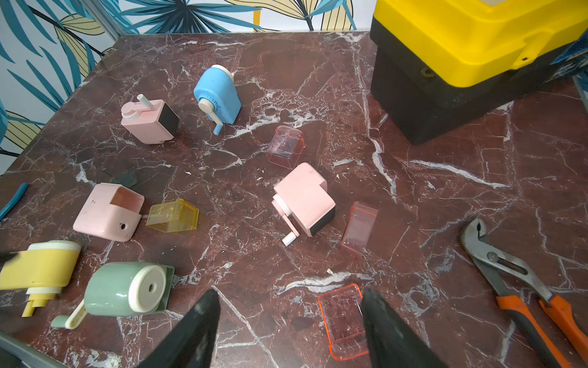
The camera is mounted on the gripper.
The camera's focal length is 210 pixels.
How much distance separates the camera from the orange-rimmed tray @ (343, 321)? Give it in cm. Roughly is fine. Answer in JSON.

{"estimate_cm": 26}

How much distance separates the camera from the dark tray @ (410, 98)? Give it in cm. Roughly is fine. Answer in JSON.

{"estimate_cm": 30}

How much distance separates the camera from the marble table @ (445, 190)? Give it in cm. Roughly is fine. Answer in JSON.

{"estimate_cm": 31}

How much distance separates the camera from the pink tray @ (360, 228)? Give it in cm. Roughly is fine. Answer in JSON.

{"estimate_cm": 25}

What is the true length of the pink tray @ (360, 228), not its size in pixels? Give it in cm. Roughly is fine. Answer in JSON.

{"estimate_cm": 6}

